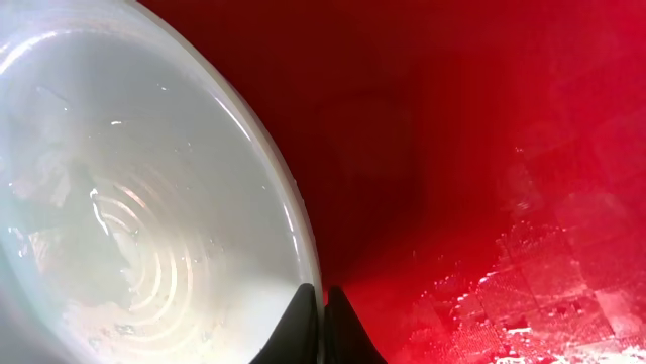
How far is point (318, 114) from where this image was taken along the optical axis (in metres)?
0.09

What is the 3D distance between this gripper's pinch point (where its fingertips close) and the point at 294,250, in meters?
0.02

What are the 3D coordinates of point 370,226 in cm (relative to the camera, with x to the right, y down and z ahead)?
(1.5, 1.3, 9.5)

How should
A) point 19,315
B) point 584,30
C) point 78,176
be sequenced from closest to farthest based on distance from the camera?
point 584,30
point 78,176
point 19,315

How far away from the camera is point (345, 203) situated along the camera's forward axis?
0.10 meters

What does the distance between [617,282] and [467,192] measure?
0.04 metres

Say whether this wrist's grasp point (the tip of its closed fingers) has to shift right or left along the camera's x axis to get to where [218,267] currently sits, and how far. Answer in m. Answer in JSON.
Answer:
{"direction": "left", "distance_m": 0.035}

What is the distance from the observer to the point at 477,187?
83 mm

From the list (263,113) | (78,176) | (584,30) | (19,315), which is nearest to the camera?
(584,30)

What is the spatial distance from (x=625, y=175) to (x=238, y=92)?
9.9 centimetres

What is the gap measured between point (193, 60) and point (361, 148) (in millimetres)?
56

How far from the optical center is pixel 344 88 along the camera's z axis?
0.289 feet

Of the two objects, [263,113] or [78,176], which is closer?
[263,113]

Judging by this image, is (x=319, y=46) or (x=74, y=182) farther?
(x=74, y=182)

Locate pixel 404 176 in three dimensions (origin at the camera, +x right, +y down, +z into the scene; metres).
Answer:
(0.023, -0.001, 0.088)

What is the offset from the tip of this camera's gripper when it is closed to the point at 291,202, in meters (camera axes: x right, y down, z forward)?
(-0.008, -0.028, 0.004)

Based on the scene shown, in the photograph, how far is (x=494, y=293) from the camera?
88 millimetres

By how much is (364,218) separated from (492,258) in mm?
35

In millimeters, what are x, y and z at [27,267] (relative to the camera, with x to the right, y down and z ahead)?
(-132, 39, 147)

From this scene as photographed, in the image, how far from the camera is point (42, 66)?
0.12 meters

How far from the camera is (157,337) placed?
5.22 inches

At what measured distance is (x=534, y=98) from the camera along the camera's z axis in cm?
7.5

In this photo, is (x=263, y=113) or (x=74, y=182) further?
(x=74, y=182)

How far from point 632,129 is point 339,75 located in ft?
0.22

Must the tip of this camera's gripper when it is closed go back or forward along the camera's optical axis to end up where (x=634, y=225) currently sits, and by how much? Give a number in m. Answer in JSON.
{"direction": "back", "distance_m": 0.021}

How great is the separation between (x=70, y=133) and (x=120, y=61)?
3.9cm

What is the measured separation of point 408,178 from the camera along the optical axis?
8.8 centimetres
